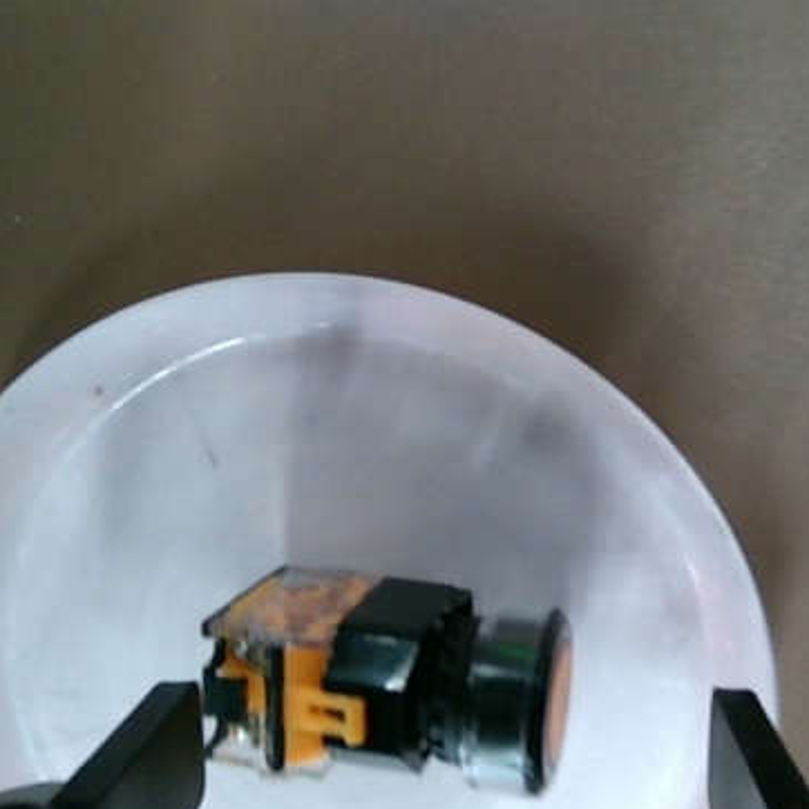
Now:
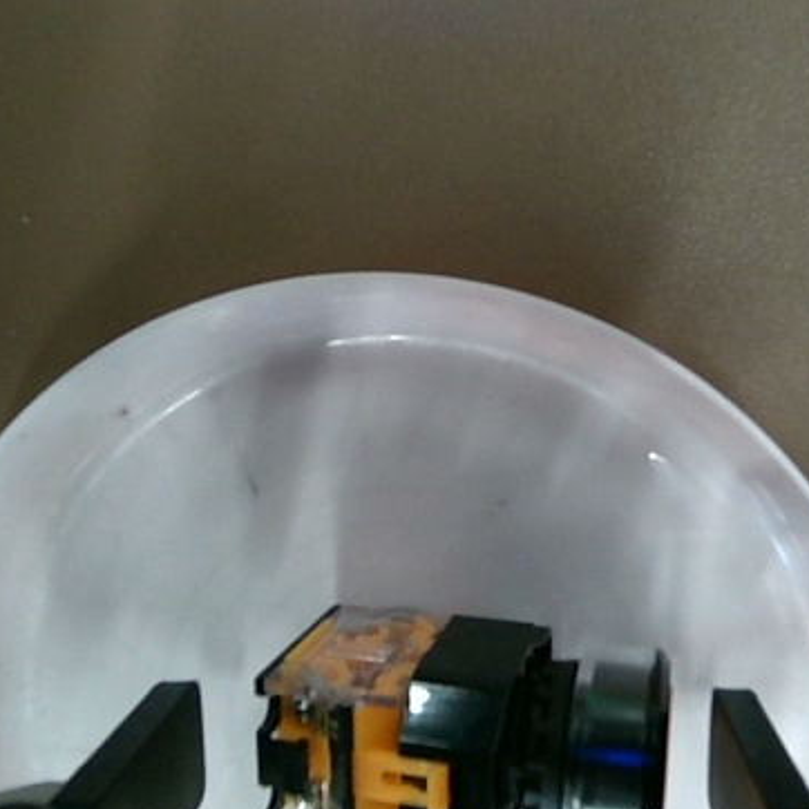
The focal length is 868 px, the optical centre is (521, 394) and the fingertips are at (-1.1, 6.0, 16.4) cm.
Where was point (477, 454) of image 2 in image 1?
[410, 434]
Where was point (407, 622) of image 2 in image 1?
[345, 582]
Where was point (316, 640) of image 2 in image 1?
[261, 593]
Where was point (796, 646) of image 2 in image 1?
[683, 614]
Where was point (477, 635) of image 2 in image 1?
[400, 593]
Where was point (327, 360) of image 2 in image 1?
[282, 349]
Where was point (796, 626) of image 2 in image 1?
[684, 597]
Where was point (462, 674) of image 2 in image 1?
[381, 624]
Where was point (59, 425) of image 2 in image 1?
[41, 400]
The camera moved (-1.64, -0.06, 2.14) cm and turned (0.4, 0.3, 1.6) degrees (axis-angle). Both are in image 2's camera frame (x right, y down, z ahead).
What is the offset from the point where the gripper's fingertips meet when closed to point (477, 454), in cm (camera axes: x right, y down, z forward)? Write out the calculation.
Match in image 1: (410, 434)
Lens distortion: small
Without the rotation = (410, 434) rotated by (-0.4, -0.3, -1.6) degrees = (407, 443)
Disparity in x = 407 - 477 = -70 px
Pixels from centre = 407 - 521 = -114 px
Depth = (focal length × move right - pixels from centre × move ahead) / disparity = (868 × (-1.64) - (-114) × 2.14) / (-70) = (-1423.52 - (-243.96)) / (-70) = -1179.56 / (-70) = 16.9 cm
Right of the camera = (x - centre x) × depth / focal length = (477 - 521) × 16.9 / 868 = -0.9 cm
Down from the camera = (y - centre y) × depth / focal length = (454 - 394) × 16.9 / 868 = 1.2 cm
Offset = (right, down, depth) - fingertips = (-0.9, 1.2, 16.9) - (-1.1, 6.0, 16.4) = (0.2, -4.8, 0.5) cm
Between the fingers? no
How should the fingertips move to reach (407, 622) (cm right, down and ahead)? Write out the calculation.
Match in image 1: (345, 582)
Lens distortion: small
Without the rotation = (345, 582) rotated by (-0.4, -0.3, -1.6) degrees = (345, 593)
Disparity in x = 345 - 407 = -62 px
Pixels from centre = 345 - 521 = -176 px
Depth = (focal length × move right - pixels from centre × move ahead) / disparity = (868 × (-1.64) - (-176) × 2.14) / (-62) = (-1423.52 - (-376.64)) / (-62) = -1046.88 / (-62) = 16.9 cm
Right of the camera = (x - centre x) × depth / focal length = (407 - 521) × 16.9 / 868 = -2.2 cm
Down from the camera = (y - centre y) × depth / focal length = (622 - 394) × 16.9 / 868 = 4.4 cm
Offset = (right, down, depth) - fingertips = (-2.2, 4.4, 16.9) - (-1.1, 6.0, 16.4) = (-1.1, -1.6, 0.5) cm
Between the fingers? maybe
